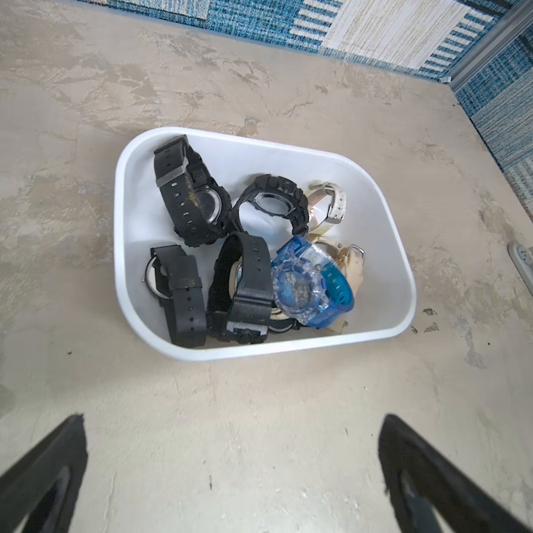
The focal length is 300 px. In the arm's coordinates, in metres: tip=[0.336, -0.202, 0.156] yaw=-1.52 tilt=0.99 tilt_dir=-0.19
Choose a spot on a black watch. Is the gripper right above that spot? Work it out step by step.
Black watch: at (196, 200)
Going straight down, the gripper lands at: (166, 425)
Offset right in the image ≈ -0.005 m (measured parallel to the ground, though from here the point appears right of the landing spot)
Offset up in the image ≈ 0.125 m
Image right, in the arm's axes = (cos(yaw), sin(yaw)) = (cos(-1.52), sin(-1.52)) = (0.051, -0.999)
Image up, in the arm's axes = (-sin(yaw), cos(yaw)) = (0.999, 0.051)
Move = offset right × image right + offset up × image up = -0.005 × (0.051, -0.999) + 0.125 × (0.999, 0.051) = (0.125, 0.011) m
New position = tip + move = (0.336, -0.202) + (0.125, 0.011) = (0.461, -0.191) m
Length of the move = √(0.125² + 0.011²) = 0.125 m
Lined up (within 0.02 m)? 0.125 ≥ 0.02, so no
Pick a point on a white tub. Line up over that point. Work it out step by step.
White tub: at (238, 158)
Going straight down, the gripper lands at: (166, 425)
Offset right in the image ≈ 0.033 m
Offset up in the image ≈ 0.192 m
Image right, in the arm's axes = (cos(yaw), sin(yaw)) = (cos(-1.52), sin(-1.52)) = (0.051, -0.999)
Image up, in the arm's axes = (-sin(yaw), cos(yaw)) = (0.999, 0.051)
Move = offset right × image right + offset up × image up = 0.033 × (0.051, -0.999) + 0.192 × (0.999, 0.051) = (0.193, -0.023) m
New position = tip + move = (0.336, -0.202) + (0.193, -0.023) = (0.529, -0.225) m
Length of the move = √(0.193² + (-0.023)²) = 0.194 m
Lined up before moving (within 0.02 m)? 0.194 ≥ 0.02, so no
